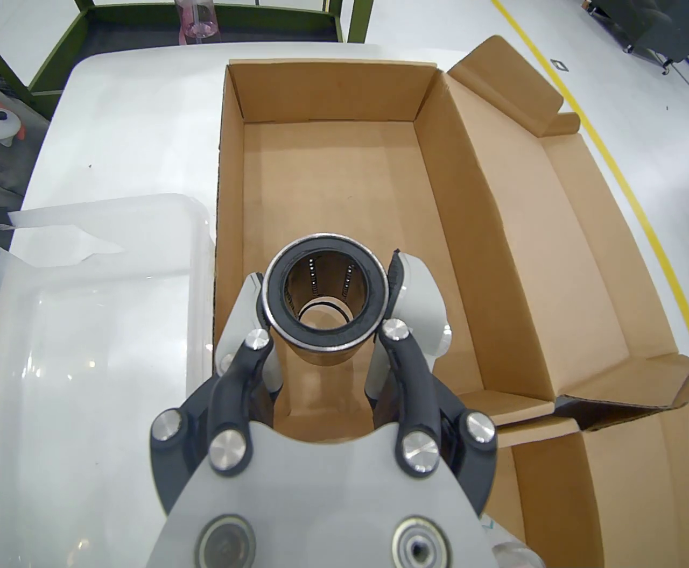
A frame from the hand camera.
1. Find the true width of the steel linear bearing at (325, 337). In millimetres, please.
About 52 mm
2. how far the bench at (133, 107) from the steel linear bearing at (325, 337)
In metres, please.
About 0.380 m
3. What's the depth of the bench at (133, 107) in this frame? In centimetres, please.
About 29.3 cm
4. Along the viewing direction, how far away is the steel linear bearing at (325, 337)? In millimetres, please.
About 99 mm
